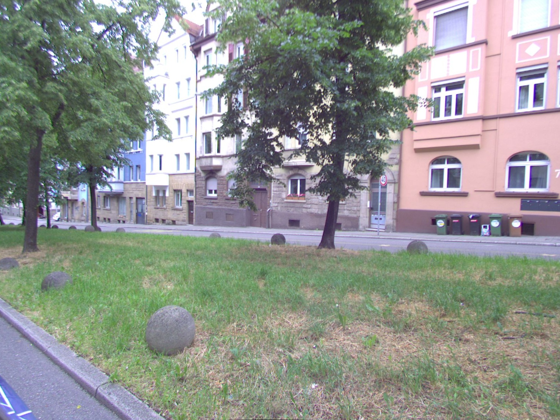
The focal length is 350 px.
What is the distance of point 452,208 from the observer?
54.1ft

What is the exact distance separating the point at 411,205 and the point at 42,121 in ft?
51.5

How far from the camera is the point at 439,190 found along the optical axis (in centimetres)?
1704

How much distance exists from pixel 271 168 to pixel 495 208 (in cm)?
1123

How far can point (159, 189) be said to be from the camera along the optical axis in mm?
33961

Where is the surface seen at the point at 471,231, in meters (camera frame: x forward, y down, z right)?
(15.72, 0.93, 8.53)

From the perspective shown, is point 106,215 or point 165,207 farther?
point 106,215

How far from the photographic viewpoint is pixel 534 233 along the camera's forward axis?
48.6ft

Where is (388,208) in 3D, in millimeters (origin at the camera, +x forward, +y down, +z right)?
(18511, -96, 5686)

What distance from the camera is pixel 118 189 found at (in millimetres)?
38732

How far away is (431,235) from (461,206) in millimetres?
1857

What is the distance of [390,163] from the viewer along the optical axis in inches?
281

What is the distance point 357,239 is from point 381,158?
9.04m

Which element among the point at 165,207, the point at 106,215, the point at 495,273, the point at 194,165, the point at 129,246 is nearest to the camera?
the point at 495,273

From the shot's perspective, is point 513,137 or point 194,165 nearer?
point 513,137

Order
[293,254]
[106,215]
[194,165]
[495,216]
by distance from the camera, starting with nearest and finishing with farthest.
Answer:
[293,254] < [495,216] < [194,165] < [106,215]

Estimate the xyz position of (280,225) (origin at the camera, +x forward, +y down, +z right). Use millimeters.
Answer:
(23410, 1014, -1)

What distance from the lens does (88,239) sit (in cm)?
1411

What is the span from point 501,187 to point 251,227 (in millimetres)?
15962

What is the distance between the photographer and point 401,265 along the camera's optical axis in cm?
689

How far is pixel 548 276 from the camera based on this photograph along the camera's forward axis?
529 centimetres

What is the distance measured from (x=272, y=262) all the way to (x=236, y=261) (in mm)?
808

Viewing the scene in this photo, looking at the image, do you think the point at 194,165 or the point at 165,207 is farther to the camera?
the point at 165,207
